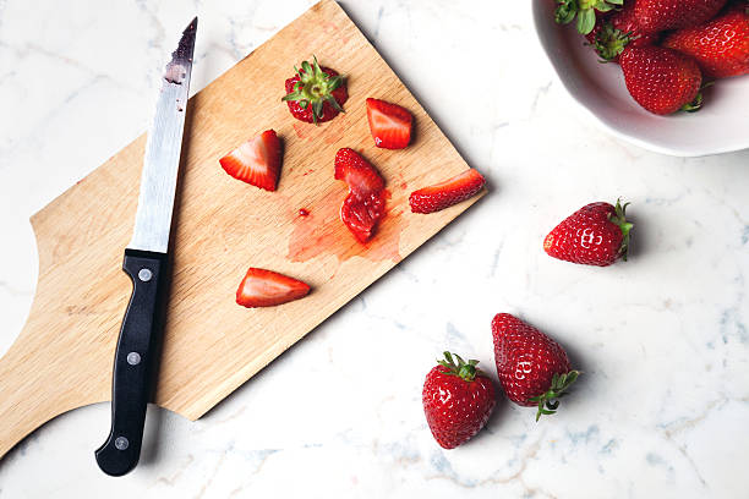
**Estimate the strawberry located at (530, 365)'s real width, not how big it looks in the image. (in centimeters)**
3 centimeters.

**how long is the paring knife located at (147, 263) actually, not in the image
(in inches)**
8 inches.

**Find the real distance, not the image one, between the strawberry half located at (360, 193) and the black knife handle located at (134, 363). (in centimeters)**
13 centimeters.

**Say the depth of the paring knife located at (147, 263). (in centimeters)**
44 centimeters.

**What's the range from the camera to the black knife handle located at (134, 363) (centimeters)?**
44 centimeters.

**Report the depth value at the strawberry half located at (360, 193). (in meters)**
0.44 meters.

